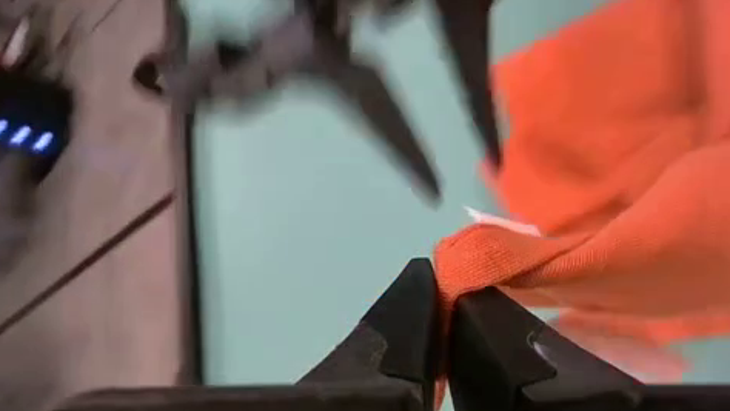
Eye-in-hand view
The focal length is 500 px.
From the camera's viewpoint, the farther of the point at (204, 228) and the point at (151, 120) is the point at (151, 120).
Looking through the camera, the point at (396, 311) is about 3.1 in away.
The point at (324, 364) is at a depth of 2.5 in.
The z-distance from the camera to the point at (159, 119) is 105.3 in.
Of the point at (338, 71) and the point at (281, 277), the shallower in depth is the point at (338, 71).
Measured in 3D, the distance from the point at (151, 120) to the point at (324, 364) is 115.8 in.
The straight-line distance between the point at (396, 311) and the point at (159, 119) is 112.3 in.
